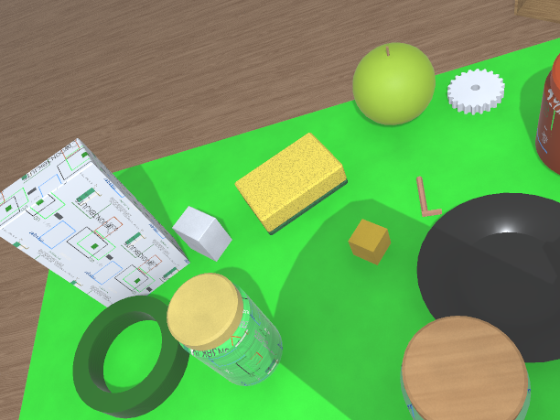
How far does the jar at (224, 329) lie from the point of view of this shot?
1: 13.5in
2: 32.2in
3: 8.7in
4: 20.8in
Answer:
1
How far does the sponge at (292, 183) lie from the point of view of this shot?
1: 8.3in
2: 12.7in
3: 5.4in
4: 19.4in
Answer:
4
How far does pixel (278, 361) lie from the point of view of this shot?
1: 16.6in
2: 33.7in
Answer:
1
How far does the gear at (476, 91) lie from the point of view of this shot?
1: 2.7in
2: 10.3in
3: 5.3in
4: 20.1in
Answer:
4
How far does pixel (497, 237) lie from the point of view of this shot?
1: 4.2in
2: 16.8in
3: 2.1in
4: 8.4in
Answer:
2
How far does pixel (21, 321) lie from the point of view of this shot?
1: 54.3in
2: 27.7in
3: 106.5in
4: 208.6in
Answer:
1
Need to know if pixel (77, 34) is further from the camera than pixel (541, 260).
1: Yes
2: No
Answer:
1
